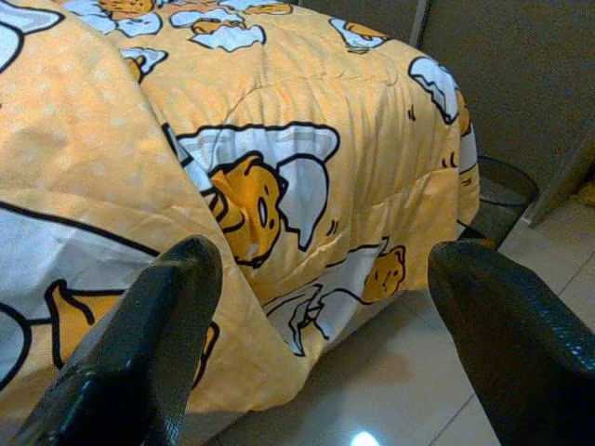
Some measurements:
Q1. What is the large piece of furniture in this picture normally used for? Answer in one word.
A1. Sleeping

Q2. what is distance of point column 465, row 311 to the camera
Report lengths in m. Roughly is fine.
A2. 0.09 meters.

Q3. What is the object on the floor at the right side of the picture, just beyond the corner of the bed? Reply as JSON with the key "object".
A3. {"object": "dark mesh-like bin"}

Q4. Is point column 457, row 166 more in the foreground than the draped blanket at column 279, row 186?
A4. Nope.

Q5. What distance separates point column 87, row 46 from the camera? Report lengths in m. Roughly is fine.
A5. 0.34 meters.

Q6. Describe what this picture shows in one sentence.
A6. Two dark gripper fingers are in front of a bed covered with a yellow cartoon-print blanket that hangs down toward a shiny tiled floor.

